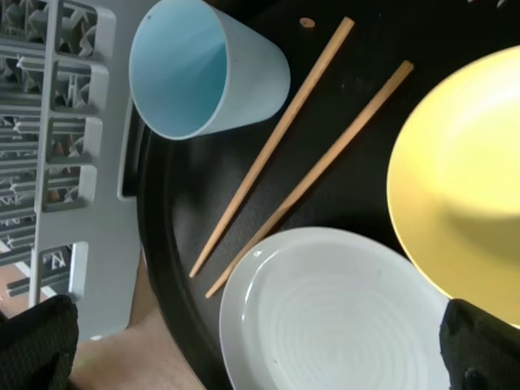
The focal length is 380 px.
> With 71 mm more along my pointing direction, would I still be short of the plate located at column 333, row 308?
yes
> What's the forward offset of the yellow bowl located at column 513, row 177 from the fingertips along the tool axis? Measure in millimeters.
The gripper's remaining advance to be level with the yellow bowl located at column 513, row 177 is 109 mm.
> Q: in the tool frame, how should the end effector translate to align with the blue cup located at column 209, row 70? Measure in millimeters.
The end effector points straight at the blue cup located at column 209, row 70 after shifting 34 mm left and 29 mm up.
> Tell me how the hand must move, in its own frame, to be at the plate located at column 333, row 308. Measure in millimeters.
The hand-frame displacement from the fingertips to the plate located at column 333, row 308 is 52 mm right, 122 mm down and 133 mm forward.
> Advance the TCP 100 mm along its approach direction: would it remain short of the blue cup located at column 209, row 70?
yes
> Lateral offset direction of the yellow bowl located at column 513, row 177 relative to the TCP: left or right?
With the gripper as reference, the yellow bowl located at column 513, row 177 sits to the right.
